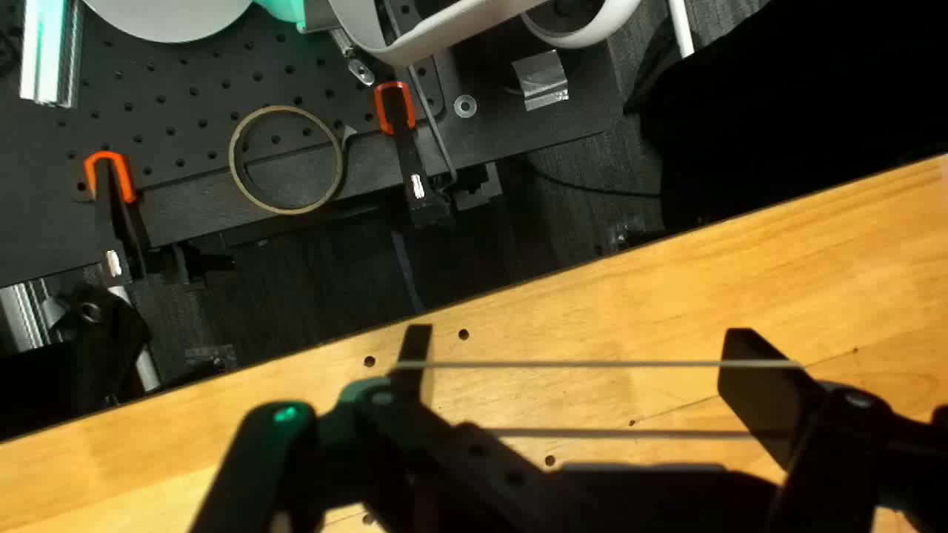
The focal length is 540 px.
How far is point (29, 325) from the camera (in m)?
1.093
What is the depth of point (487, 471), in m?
0.086
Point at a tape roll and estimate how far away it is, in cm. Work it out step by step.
Position in the image: (238, 172)
Opposite edges: (229, 160), (343, 160)
Span in pixels = 343 - 229 = 114 px
Physical span: about 8.3 cm
Depth = focal length * physical span / span in pixels = 540 * 8.3 / 114 = 39.3 cm
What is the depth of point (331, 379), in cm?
43.9
